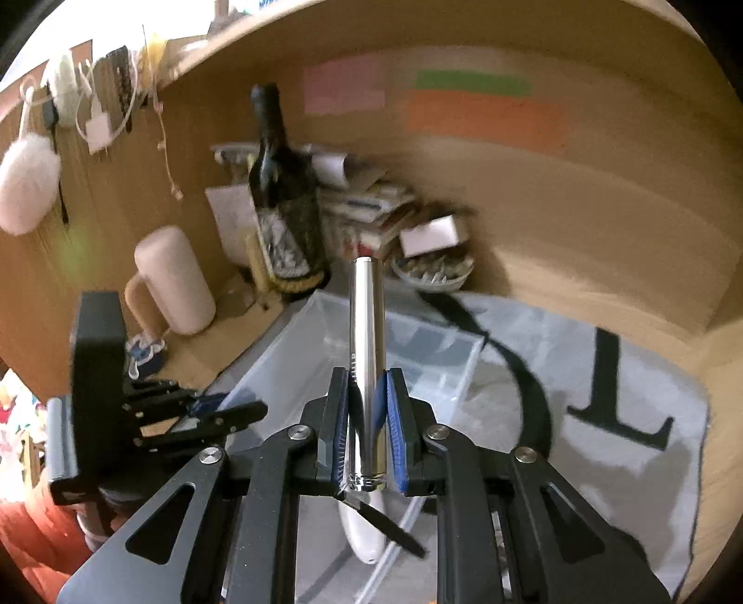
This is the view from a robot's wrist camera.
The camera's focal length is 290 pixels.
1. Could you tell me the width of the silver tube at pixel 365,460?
A grasp on the silver tube at pixel 365,460 requires a jaw opening of about 1.4 centimetres.
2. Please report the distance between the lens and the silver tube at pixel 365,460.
The silver tube at pixel 365,460 lies at roughly 10.2 centimetres from the camera.
